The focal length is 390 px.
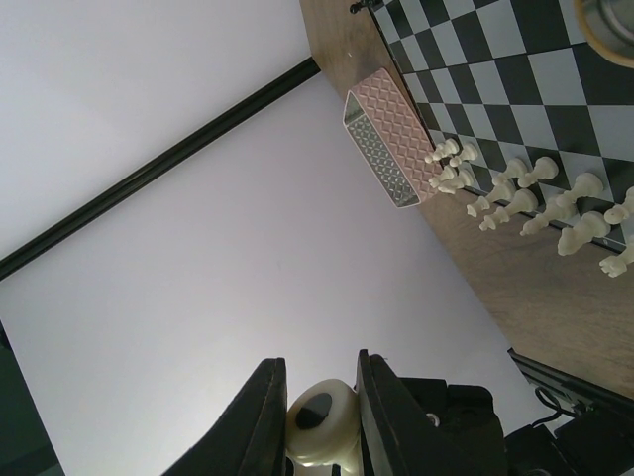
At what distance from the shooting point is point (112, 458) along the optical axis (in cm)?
81.6

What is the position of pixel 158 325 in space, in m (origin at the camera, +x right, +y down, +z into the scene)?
(-0.342, 0.192, 0.844)

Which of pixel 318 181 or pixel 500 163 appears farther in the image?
pixel 318 181

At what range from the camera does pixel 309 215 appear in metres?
0.84

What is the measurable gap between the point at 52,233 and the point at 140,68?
0.49 metres

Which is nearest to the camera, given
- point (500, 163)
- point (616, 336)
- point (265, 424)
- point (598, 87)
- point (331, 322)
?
point (265, 424)

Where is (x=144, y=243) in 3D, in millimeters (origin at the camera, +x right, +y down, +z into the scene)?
(-389, 12, 876)

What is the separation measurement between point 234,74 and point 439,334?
0.66m

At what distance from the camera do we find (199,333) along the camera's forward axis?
82.9 centimetres

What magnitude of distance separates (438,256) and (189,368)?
1.877 feet

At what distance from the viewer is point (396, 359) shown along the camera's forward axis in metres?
0.77

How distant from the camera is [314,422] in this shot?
86 mm

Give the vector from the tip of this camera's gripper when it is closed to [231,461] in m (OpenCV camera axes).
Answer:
(-0.013, -0.004, -0.043)

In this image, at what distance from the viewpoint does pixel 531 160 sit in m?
0.27

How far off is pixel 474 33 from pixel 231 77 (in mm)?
620

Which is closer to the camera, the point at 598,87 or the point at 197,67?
the point at 598,87

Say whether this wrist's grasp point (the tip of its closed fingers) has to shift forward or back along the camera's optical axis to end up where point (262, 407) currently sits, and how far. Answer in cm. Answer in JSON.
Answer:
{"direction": "back", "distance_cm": 2.8}

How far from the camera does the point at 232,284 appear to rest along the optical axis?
2.745 feet

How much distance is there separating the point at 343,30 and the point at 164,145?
1.611ft

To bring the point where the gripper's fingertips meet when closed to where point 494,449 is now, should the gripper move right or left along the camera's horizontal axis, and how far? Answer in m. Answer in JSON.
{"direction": "right", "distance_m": 0.066}

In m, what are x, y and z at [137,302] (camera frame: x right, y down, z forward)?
(-0.397, 0.145, 0.858)

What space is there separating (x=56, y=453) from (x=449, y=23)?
42.05 inches

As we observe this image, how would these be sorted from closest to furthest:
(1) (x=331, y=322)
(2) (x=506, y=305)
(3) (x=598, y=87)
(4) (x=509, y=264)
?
1. (3) (x=598, y=87)
2. (4) (x=509, y=264)
3. (2) (x=506, y=305)
4. (1) (x=331, y=322)

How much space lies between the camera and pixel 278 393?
0.270ft

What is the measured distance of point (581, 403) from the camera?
485mm

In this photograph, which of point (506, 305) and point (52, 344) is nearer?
point (506, 305)

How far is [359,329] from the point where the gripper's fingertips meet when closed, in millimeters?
714
